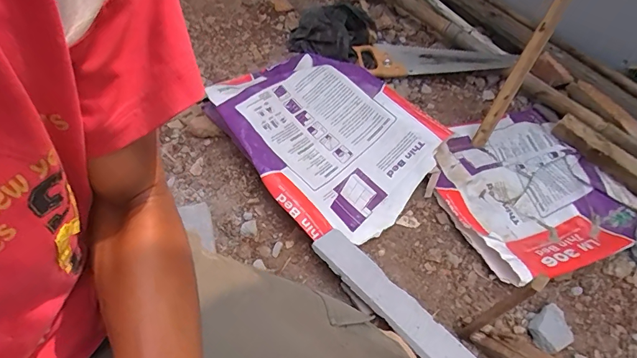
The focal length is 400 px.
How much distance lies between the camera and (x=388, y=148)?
936mm

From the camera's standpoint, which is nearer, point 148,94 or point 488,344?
point 148,94

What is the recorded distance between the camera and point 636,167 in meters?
0.887

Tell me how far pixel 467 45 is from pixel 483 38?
0.095m

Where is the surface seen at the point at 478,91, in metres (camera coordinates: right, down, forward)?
(0.433, -0.237, 1.092)

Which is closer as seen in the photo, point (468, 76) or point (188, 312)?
point (188, 312)

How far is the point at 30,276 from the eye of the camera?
27.1cm

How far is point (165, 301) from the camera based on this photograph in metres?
0.300

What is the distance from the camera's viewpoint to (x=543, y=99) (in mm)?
1033

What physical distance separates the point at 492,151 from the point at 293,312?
72.7 centimetres

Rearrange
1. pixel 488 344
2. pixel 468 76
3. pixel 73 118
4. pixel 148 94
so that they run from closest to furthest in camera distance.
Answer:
pixel 73 118, pixel 148 94, pixel 488 344, pixel 468 76

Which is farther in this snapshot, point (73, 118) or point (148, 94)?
point (148, 94)

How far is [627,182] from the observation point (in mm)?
916

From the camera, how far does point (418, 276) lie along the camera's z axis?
2.677 ft

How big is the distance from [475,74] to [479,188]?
364mm

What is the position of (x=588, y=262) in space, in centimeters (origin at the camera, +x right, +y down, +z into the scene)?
(55.4, 17.2, 82.7)

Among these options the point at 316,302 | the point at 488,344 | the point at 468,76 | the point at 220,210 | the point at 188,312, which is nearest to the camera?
the point at 188,312

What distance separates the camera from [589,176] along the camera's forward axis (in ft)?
3.109

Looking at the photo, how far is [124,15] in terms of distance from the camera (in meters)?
0.235

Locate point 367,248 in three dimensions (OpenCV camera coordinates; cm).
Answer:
(10.2, 14.5, 84.0)

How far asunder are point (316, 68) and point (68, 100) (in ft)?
2.767

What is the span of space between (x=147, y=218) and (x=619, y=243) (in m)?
0.944

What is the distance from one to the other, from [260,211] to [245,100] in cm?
25.5
